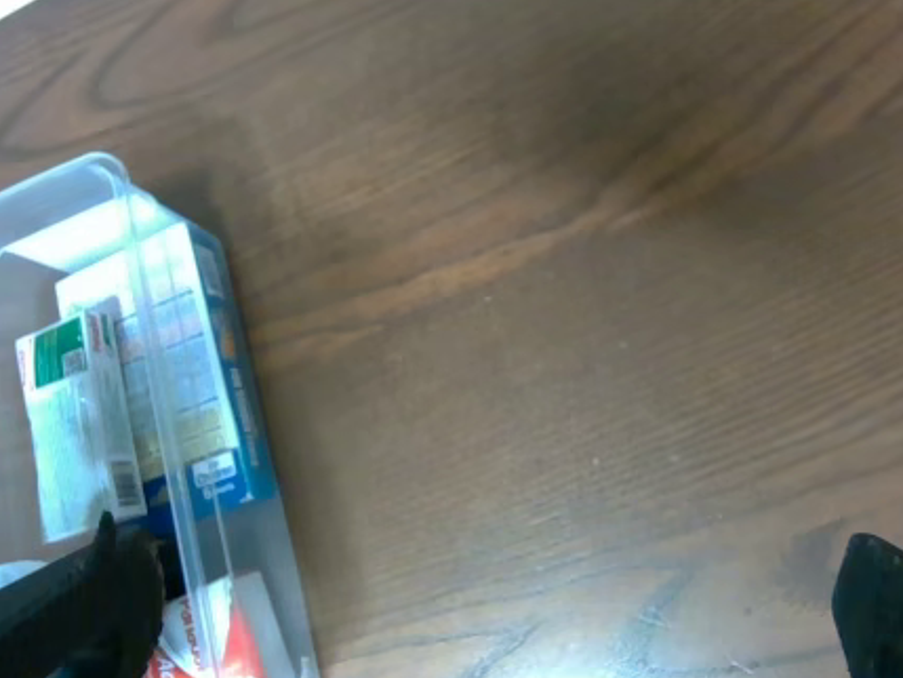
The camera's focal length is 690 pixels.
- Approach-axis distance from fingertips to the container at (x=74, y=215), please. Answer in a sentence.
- The container at (x=74, y=215) lies ahead of the gripper tips, along the gripper axis, by 0.303 m.
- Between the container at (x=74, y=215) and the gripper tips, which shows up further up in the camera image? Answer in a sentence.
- The container at (x=74, y=215) is further up in the camera image.
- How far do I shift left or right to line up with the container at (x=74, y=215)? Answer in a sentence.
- The lateral move that lines the hand up with the container at (x=74, y=215) is 0.241 m left.
